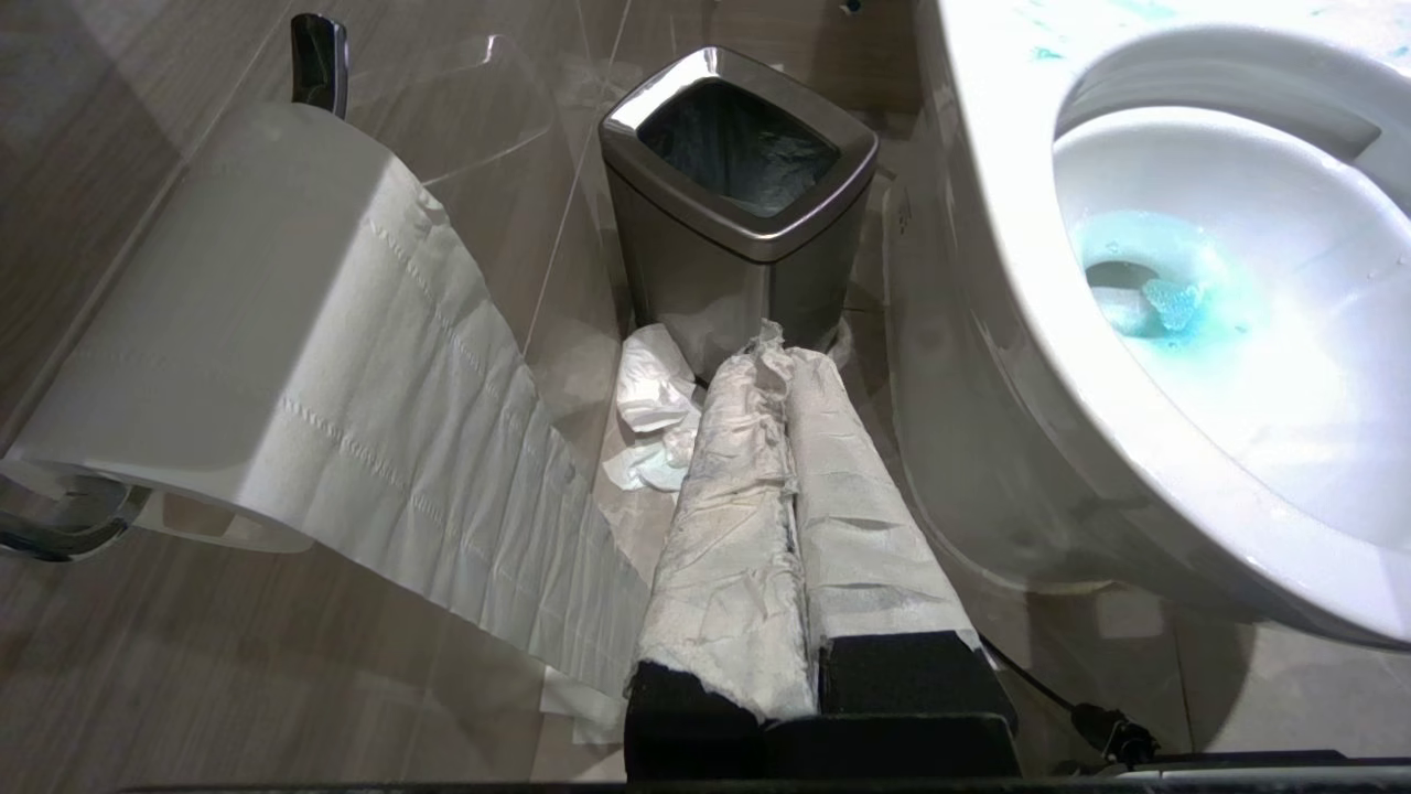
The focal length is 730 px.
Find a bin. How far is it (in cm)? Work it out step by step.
Pixel: (736, 156)
Edges: (618, 232), (870, 180)
Size in the image = √((870 - 618)² + (232 - 180)²) = 257 px
True size ≈ 24.1 cm
Distance = focal length · true size / size in the image = 730 · 24.1 / 257 = 68.5 cm
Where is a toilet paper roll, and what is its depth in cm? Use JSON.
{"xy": [295, 384], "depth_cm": 15.9}
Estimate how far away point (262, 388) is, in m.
0.153
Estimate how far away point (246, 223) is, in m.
0.163
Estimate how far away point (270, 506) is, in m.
0.151
